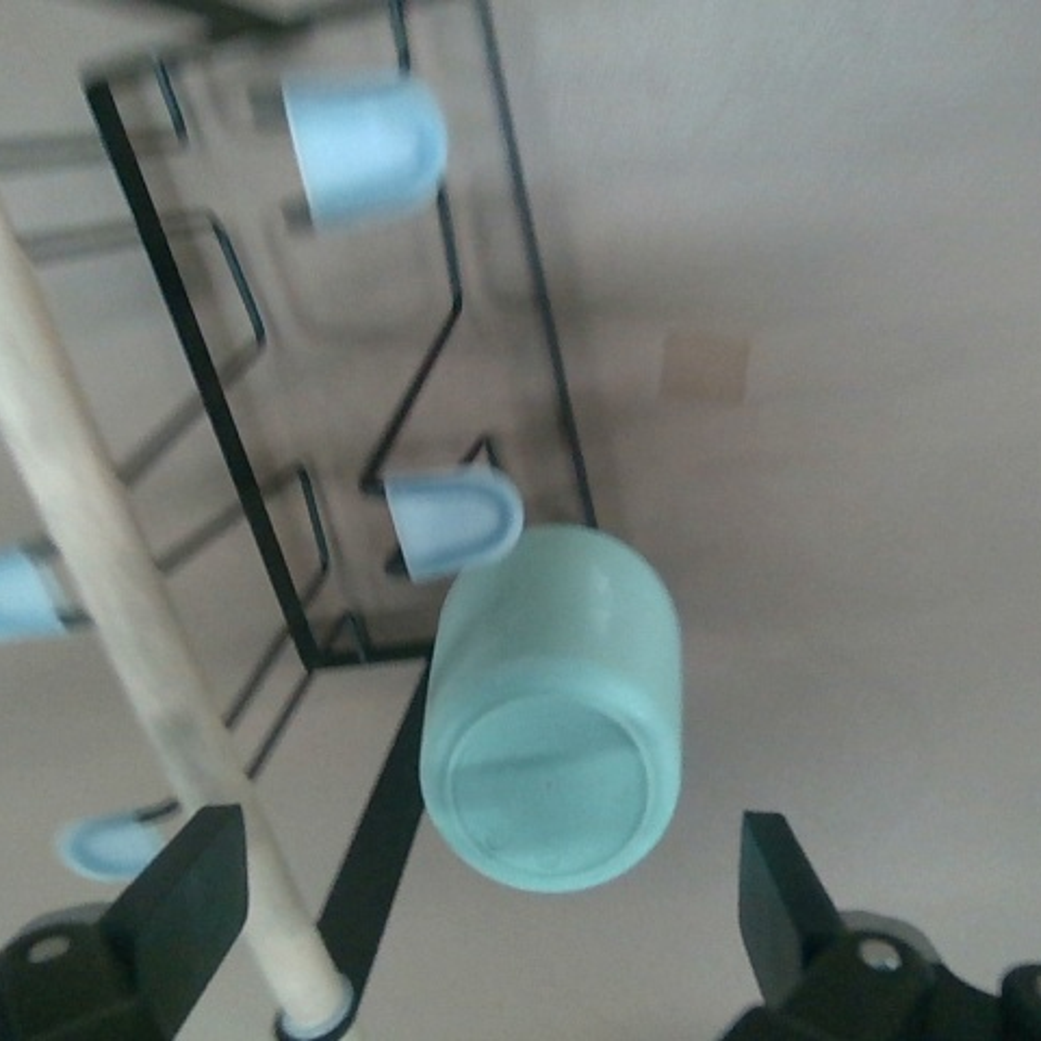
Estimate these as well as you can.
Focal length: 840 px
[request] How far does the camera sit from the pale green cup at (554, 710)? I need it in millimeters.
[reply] 190 millimeters
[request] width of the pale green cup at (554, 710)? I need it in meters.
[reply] 0.060 meters
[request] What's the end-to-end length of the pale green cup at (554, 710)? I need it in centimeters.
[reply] 9.6 centimeters
